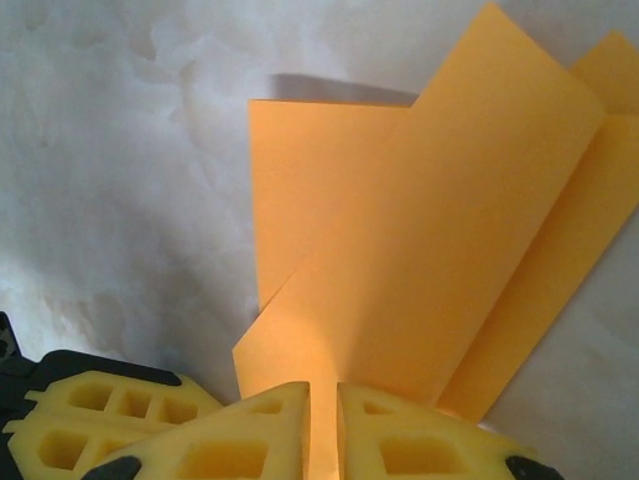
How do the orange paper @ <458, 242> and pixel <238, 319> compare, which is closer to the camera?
The orange paper @ <458, 242>.

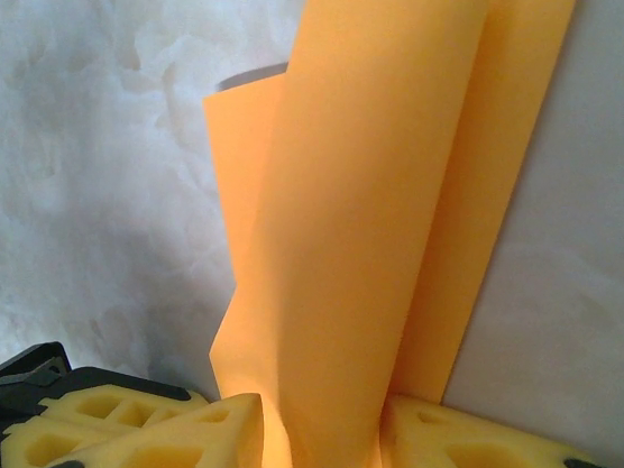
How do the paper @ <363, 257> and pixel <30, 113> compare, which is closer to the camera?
The paper @ <363, 257>.

